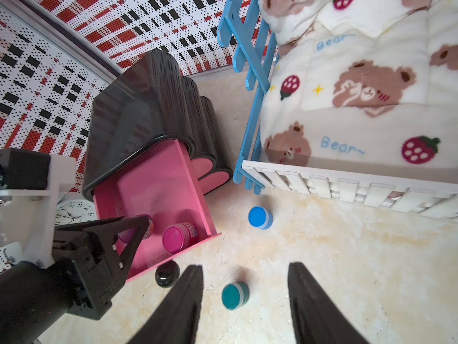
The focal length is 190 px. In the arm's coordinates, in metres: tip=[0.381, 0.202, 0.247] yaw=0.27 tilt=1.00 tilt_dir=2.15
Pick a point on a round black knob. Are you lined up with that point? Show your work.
Round black knob: pixel (167, 274)
Going straight down, the gripper lands at: (311, 275)
Offset right in the image: about -0.160 m
Offset up in the image: about 0.001 m
Image right, in the arm's axes = (cos(yaw), sin(yaw)) = (cos(0.27), sin(0.27)) = (0.964, 0.267)
Image up, in the arm's axes = (-sin(yaw), cos(yaw)) = (-0.267, 0.964)
Move = offset right * image right + offset up * image up = -0.160 * (0.964, 0.267) + 0.001 * (-0.267, 0.964) = (-0.155, -0.042) m
Goal = tip + move = (0.381, 0.202) + (-0.155, -0.042) = (0.226, 0.160) m
Length of the move = sqrt((-0.155)^2 + (-0.042)^2) = 0.161 m
Lined up (within 0.02 m)? 0.161 >= 0.02, so no
